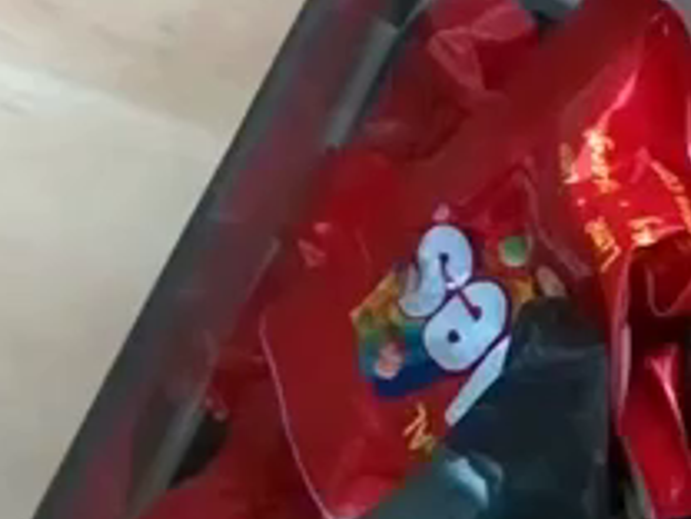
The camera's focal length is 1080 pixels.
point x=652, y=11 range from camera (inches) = 4.1
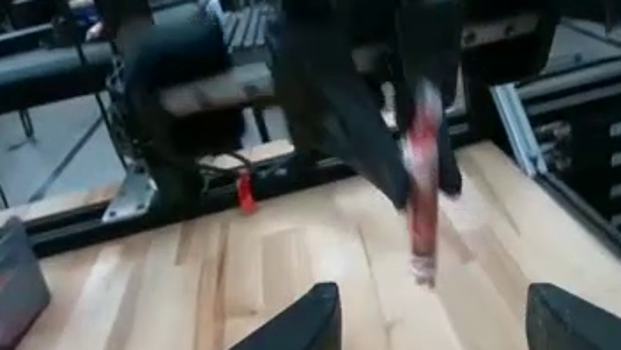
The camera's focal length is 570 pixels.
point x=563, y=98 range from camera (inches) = 26.1
